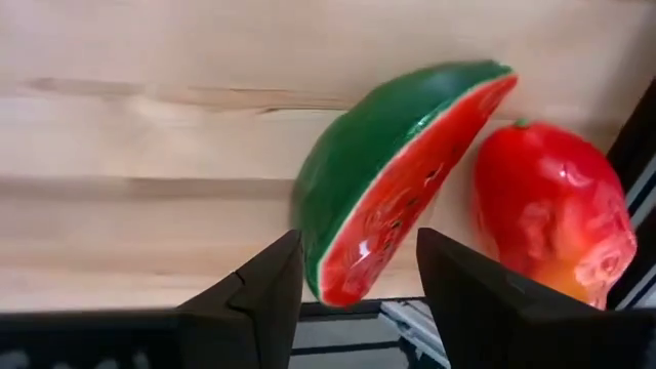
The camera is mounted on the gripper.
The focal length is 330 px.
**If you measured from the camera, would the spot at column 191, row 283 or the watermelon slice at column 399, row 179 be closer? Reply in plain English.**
Looks like the watermelon slice at column 399, row 179.

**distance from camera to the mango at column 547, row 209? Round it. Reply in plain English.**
The depth is 5 inches.

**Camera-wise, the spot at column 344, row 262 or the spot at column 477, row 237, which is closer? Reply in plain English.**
The spot at column 344, row 262 is in front.

